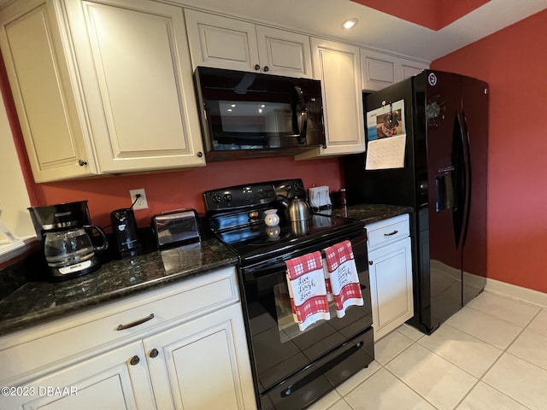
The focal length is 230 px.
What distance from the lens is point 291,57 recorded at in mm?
1449

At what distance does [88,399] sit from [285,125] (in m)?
1.49

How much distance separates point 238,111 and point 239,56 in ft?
1.05

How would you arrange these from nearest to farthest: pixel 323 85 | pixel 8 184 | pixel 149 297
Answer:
pixel 149 297, pixel 8 184, pixel 323 85

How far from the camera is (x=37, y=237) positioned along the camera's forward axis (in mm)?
1086

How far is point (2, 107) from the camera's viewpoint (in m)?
1.10

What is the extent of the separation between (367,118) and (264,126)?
913 millimetres

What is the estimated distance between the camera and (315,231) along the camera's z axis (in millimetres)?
1254

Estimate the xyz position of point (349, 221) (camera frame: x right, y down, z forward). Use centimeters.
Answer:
(45, 10, 139)

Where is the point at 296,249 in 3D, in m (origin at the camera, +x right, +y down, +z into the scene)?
(0.11, 0.22, 1.13)

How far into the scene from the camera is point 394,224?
155 centimetres

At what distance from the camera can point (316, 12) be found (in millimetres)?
1328

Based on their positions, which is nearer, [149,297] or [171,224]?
[149,297]

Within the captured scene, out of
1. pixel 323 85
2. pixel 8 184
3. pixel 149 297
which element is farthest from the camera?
pixel 323 85

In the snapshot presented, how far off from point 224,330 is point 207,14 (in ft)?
5.14

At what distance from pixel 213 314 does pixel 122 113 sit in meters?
1.01

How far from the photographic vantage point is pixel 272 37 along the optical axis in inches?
54.6

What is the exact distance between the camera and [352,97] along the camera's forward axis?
1.70m

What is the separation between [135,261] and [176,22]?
1.19 meters

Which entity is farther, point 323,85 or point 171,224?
point 323,85

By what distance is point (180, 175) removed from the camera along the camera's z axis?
1.50 m

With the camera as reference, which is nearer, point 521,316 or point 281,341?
point 281,341

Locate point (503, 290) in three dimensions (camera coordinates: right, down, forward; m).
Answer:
(2.03, 0.76, 2.05)
